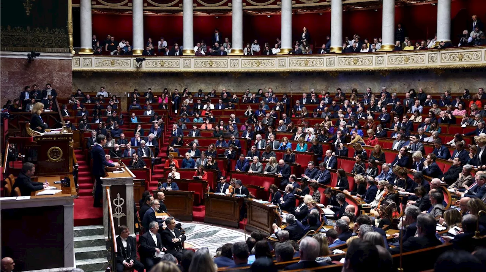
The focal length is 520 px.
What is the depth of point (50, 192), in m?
7.41
